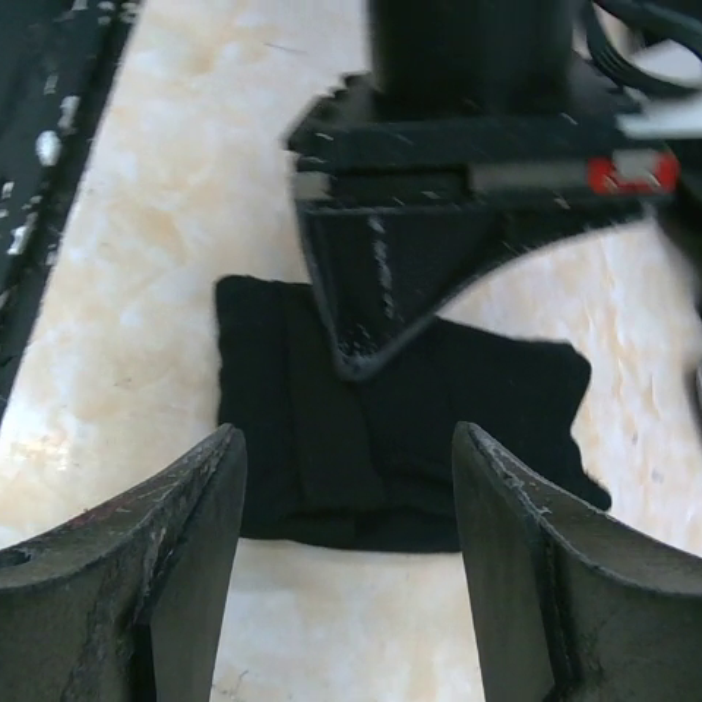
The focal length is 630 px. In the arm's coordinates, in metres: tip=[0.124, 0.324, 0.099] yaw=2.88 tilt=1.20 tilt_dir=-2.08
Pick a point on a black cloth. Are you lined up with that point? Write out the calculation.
Black cloth: at (345, 439)
Spot straight below the gripper: (216, 467)
Gap right in the image ≈ 0.045 m
Gap up in the image ≈ 0.011 m
Image right, in the arm's axes = (cos(yaw), sin(yaw)) = (cos(2.88), sin(2.88)) = (-0.966, 0.259)
Image up, in the arm's axes = (-sin(yaw), cos(yaw)) = (-0.259, -0.966)
Move = gap right * image right + gap up * image up = 0.045 * (-0.966, 0.259) + 0.011 * (-0.259, -0.966) = (-0.046, 0.001) m
Target = tip + move = (0.124, 0.324) + (-0.046, 0.001) = (0.078, 0.325) m
Distance to move = sqrt((-0.046)^2 + 0.001^2) = 0.046 m
Lined up (within 0.02 m)? 0.046 >= 0.02, so no
